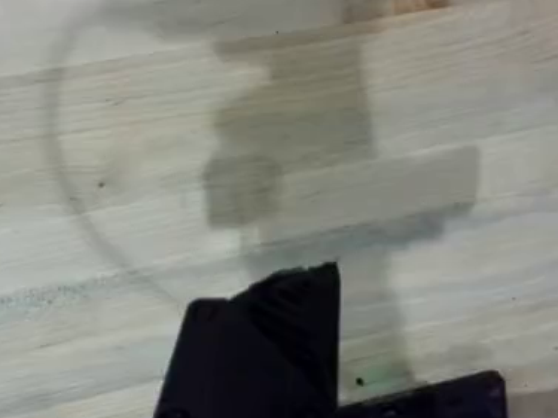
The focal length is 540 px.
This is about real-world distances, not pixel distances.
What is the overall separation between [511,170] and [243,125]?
199 millimetres

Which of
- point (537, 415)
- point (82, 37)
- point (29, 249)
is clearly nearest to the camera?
point (82, 37)

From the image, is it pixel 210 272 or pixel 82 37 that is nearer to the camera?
pixel 82 37

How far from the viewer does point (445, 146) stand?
1.259ft

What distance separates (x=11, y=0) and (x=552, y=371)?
18.92 inches

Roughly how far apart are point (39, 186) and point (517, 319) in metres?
0.369

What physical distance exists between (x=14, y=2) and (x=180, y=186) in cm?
14.3

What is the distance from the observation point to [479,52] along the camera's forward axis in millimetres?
369

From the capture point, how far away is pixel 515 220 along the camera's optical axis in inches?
15.82

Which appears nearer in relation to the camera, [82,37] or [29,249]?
[82,37]

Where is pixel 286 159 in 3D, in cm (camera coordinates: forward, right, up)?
(38.0, 0.6, 3.4)

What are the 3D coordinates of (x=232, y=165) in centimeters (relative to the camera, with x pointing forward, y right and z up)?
(37.9, -3.1, 2.9)

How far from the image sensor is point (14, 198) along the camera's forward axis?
377 mm

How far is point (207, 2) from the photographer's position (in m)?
0.353

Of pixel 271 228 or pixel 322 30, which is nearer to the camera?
pixel 322 30

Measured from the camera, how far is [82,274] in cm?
39.2

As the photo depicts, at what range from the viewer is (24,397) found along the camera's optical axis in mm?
414

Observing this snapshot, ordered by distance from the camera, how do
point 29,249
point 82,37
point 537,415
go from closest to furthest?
point 82,37, point 29,249, point 537,415

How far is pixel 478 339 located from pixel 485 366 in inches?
1.08

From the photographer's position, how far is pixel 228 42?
36.0 cm

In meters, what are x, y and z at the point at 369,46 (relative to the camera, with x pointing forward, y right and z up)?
(0.364, 0.061, 0.108)

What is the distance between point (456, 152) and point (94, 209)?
25.5cm

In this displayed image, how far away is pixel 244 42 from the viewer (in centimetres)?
36.0
